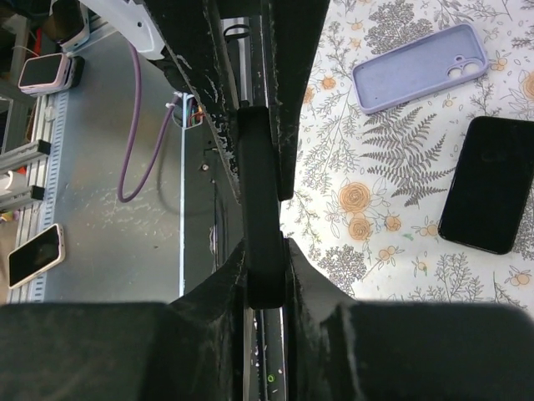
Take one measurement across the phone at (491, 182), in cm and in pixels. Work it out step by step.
Real size ≈ 14.6 cm
Opposite edges: (472, 246), (511, 119)
Size in pixels = √((511 - 472)² + (246 - 119)²) = 133 px
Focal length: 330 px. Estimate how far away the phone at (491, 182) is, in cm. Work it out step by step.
Distance from the camera = focal length × real size / size in pixels = 330 × 14.6 / 133 = 36.2 cm
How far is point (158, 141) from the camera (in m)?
0.578
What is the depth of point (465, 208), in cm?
35.5
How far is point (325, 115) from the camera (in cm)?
46.0
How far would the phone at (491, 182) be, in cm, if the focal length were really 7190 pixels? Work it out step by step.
Distance from the camera = focal length × real size / size in pixels = 7190 × 14.6 / 133 = 789.3 cm
